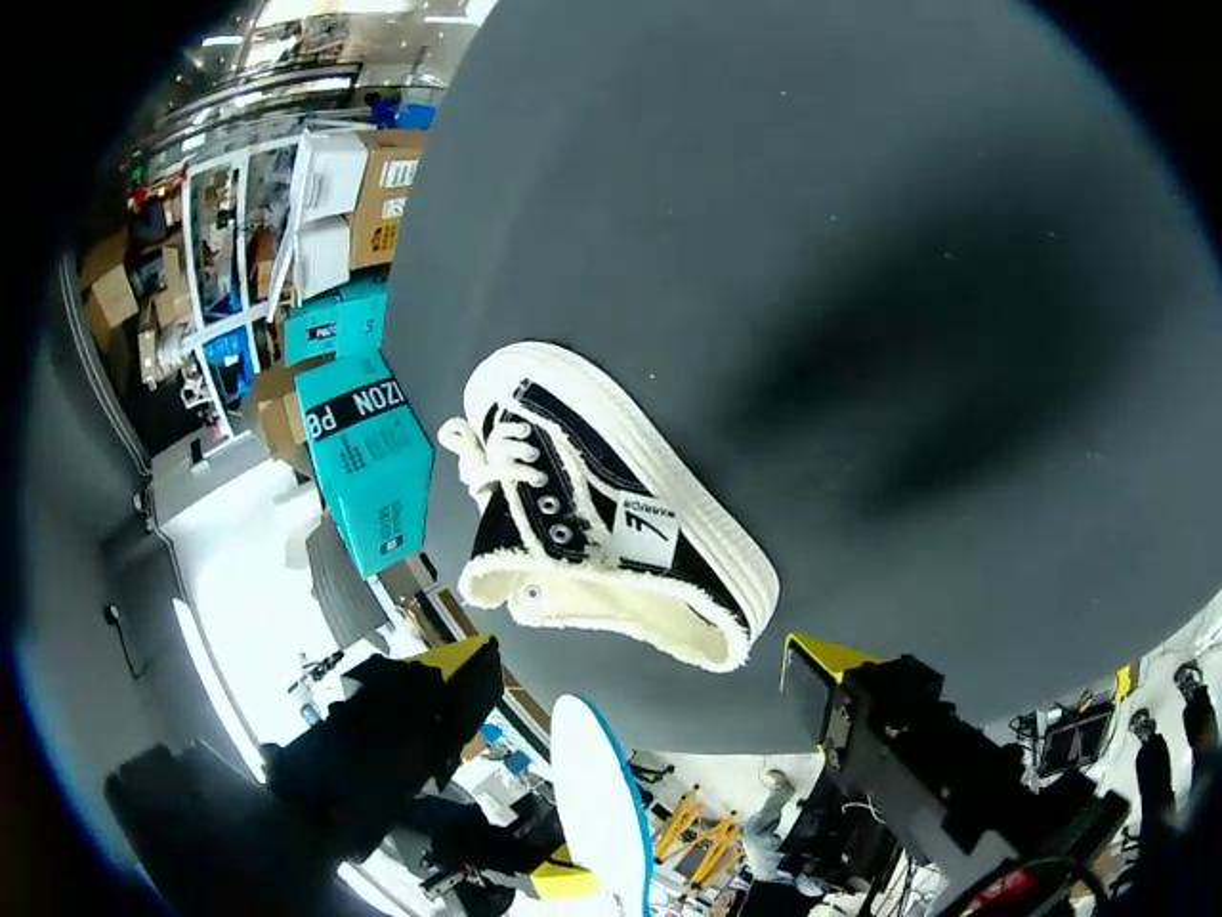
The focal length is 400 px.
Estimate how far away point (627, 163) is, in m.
0.17
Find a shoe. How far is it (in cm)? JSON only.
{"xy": [611, 512], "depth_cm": 21.0}
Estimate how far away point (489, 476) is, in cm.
21.4
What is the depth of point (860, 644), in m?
0.20
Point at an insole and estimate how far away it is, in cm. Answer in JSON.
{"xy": [602, 805], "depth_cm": 16.5}
